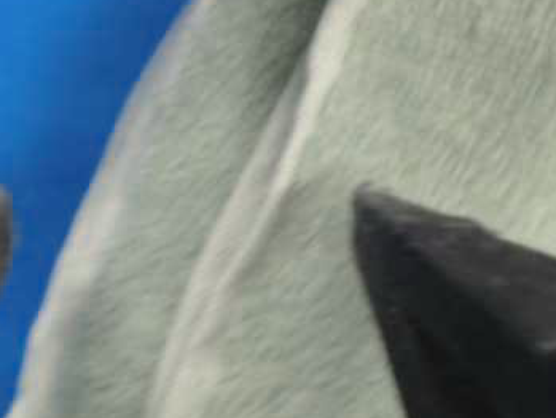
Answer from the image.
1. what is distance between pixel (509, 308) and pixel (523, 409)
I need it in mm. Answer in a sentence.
The vector from pixel (509, 308) to pixel (523, 409) has a length of 11 millimetres.
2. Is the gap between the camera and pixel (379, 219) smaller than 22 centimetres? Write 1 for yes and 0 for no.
1
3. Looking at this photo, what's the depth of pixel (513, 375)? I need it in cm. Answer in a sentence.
In camera coordinates, pixel (513, 375) has a depth of 10.5 centimetres.
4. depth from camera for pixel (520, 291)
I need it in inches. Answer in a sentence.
The camera sees pixel (520, 291) at a depth of 4.5 inches.
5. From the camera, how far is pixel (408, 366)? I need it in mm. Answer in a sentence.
From where the picture was taken, pixel (408, 366) is about 142 millimetres away.
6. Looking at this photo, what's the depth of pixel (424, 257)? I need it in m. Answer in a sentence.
The range from the camera to pixel (424, 257) is 0.130 metres.
